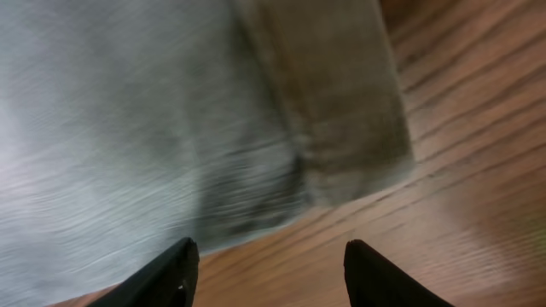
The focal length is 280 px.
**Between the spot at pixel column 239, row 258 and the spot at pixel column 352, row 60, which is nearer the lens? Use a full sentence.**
Of the two, the spot at pixel column 352, row 60 and the spot at pixel column 239, row 258, the one nearest the camera is the spot at pixel column 352, row 60.

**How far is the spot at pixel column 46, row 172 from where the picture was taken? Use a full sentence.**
From the viewpoint of this photo, the spot at pixel column 46, row 172 is 13 cm away.

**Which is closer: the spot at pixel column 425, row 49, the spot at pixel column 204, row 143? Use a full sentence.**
Looking at the spot at pixel column 425, row 49 and the spot at pixel column 204, row 143, what sits nearer the lens is the spot at pixel column 425, row 49.

